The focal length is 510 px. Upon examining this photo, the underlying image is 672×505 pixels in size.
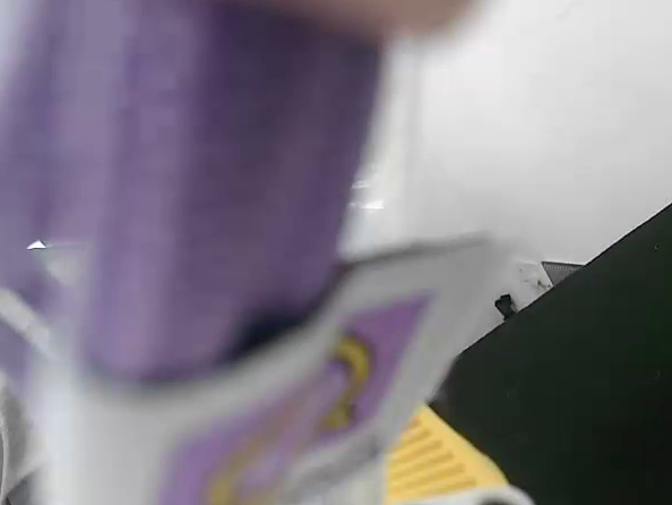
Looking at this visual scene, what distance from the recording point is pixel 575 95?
933 millimetres

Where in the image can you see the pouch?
(201, 185)

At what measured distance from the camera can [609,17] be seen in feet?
2.609

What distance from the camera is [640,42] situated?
2.544 ft

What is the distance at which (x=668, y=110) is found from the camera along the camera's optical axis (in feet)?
2.626

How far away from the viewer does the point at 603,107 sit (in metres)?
0.896

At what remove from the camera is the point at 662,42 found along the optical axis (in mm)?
748

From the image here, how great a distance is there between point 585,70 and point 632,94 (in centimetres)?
9.0

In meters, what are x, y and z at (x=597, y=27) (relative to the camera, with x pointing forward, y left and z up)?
(0.819, -0.413, 0.355)

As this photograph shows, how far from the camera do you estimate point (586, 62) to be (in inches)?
34.36

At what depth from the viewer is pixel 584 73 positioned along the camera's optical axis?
889 millimetres

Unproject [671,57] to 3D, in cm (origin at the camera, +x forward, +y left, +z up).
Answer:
(74.9, -48.5, 28.2)

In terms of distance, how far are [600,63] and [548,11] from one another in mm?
126
